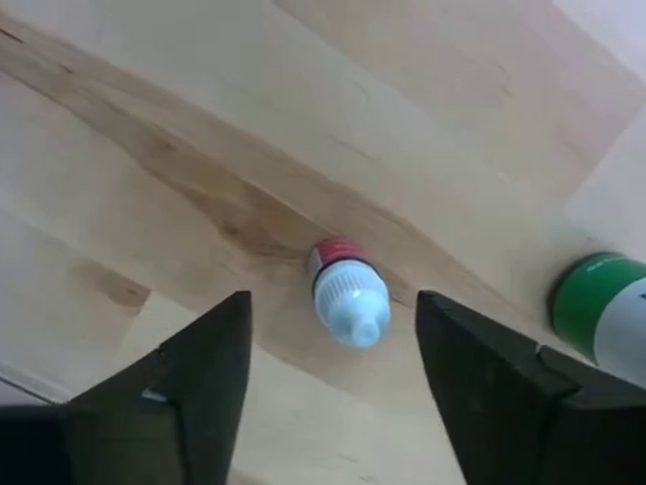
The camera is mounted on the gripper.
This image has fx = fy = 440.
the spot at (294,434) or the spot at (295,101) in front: spot at (295,101)
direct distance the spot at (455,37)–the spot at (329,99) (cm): 3.9
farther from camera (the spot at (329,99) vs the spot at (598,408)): spot at (329,99)
